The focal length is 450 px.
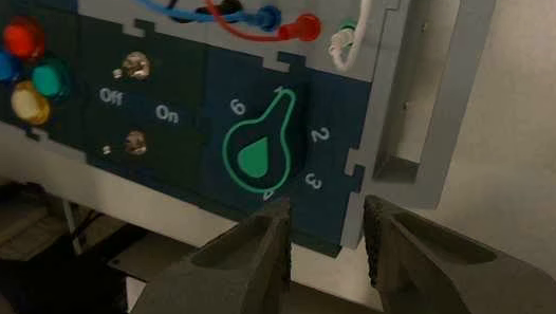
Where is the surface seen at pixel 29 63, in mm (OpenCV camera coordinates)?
(-179, -68, 331)

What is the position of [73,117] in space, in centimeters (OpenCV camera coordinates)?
(-14.7, -2.9, 33.1)

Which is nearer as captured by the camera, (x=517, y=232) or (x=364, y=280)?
(x=517, y=232)

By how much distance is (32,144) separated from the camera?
1.657 ft

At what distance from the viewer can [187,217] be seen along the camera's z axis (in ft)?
1.438

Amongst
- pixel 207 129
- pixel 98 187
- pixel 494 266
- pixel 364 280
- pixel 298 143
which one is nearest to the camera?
pixel 494 266

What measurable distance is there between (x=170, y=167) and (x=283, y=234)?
202mm

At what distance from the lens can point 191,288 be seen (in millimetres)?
79

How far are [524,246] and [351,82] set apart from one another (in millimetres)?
182

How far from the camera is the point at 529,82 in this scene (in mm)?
267

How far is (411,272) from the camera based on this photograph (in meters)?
0.101

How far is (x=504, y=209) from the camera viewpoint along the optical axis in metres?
0.300

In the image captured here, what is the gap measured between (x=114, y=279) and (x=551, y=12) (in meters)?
0.595

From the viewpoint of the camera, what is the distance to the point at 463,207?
313 millimetres

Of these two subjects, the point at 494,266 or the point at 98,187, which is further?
the point at 98,187

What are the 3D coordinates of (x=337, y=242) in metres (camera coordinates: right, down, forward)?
(0.035, 0.050, 0.266)

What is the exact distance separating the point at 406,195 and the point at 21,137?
44.5 cm

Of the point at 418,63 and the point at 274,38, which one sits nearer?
the point at 274,38

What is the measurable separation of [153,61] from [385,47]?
146 millimetres

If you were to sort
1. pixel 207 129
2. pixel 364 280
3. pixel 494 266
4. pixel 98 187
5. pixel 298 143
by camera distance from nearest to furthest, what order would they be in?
pixel 494 266, pixel 298 143, pixel 207 129, pixel 364 280, pixel 98 187

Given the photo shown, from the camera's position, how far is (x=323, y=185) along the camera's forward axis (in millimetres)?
257

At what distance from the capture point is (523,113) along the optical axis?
0.898 feet

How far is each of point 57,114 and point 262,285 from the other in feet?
0.986
